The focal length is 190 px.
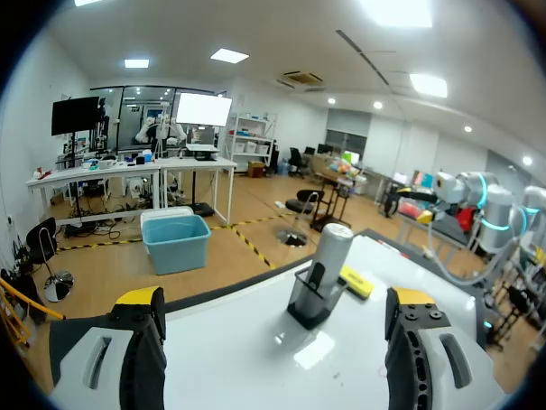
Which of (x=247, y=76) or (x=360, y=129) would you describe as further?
(x=360, y=129)

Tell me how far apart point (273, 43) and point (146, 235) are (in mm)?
3039

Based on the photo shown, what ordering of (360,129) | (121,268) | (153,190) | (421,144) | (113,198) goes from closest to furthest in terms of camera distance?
1. (121,268)
2. (153,190)
3. (113,198)
4. (421,144)
5. (360,129)

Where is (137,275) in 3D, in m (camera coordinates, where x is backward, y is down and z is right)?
(-1.156, 0.552, -1.074)

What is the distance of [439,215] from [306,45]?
2.94 m

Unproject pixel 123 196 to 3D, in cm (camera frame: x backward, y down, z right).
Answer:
(-237.9, -14.9, -240.9)

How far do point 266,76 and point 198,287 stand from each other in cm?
449.7

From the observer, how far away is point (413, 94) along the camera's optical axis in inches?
95.42

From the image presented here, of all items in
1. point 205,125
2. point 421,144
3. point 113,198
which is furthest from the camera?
point 421,144

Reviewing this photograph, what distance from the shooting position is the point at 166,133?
2368 mm

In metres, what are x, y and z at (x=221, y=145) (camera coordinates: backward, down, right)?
(-4.706, -1.544, -1.345)

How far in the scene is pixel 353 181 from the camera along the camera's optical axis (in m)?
2.11

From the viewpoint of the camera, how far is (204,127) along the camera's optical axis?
2.04 metres

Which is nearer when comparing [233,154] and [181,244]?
[181,244]

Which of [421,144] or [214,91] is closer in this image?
[421,144]

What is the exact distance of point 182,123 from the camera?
6.180 ft

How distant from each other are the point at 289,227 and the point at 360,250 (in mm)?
1865

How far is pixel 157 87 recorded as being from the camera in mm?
3835

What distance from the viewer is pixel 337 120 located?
5133mm

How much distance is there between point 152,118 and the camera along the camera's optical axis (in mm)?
2141

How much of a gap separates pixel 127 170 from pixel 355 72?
3.63 meters

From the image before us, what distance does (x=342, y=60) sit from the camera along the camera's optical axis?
88.69 inches

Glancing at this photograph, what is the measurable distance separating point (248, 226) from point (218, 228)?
1.227 feet
